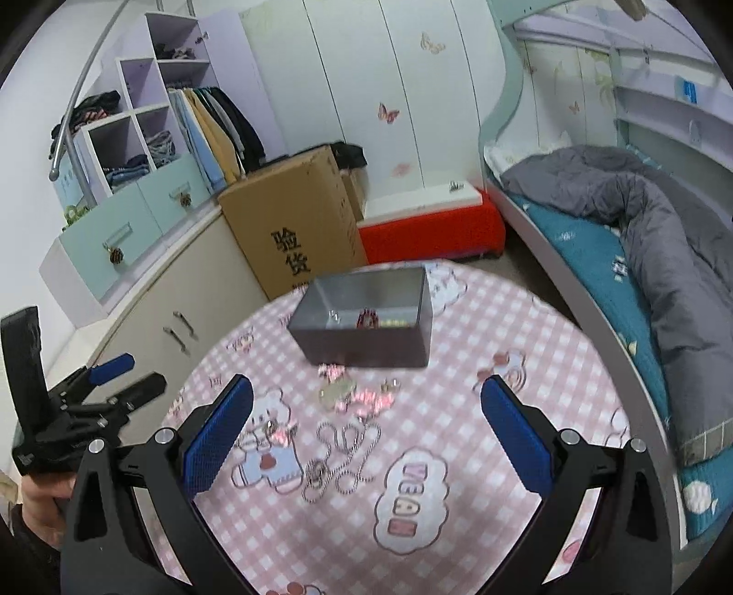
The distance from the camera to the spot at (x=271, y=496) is 21.2 cm.
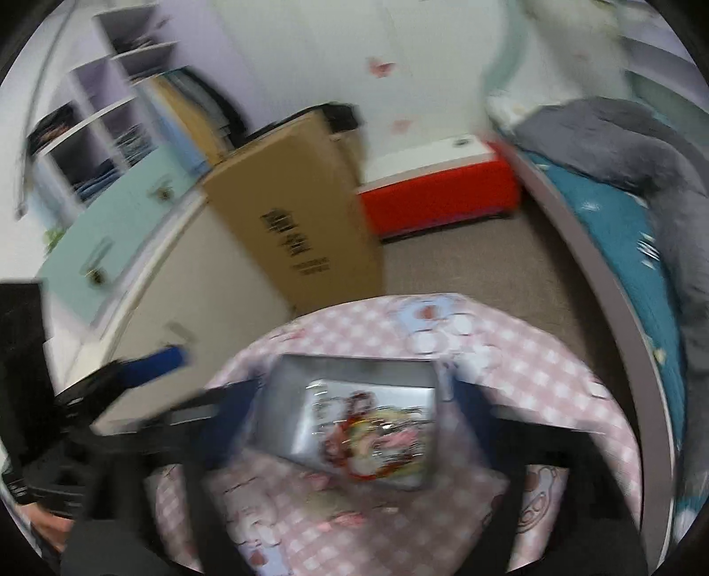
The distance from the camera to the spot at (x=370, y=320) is 30.9 cm.
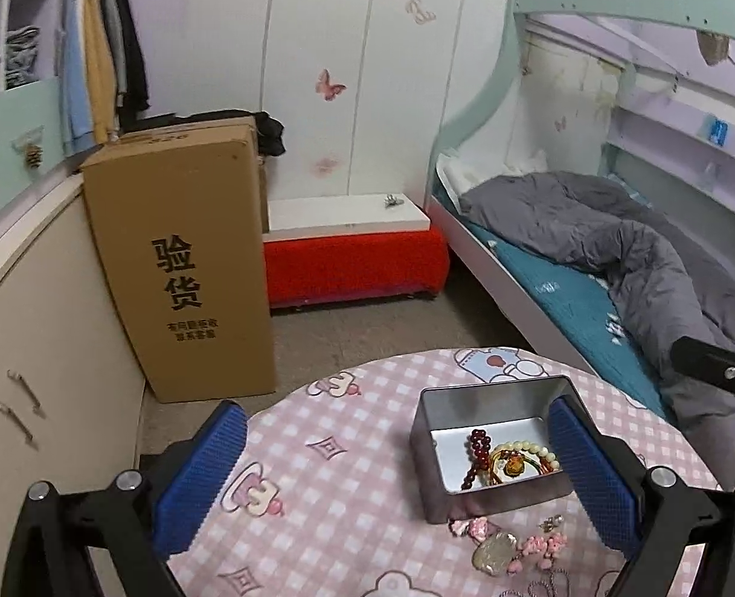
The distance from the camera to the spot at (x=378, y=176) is 161.3 cm.
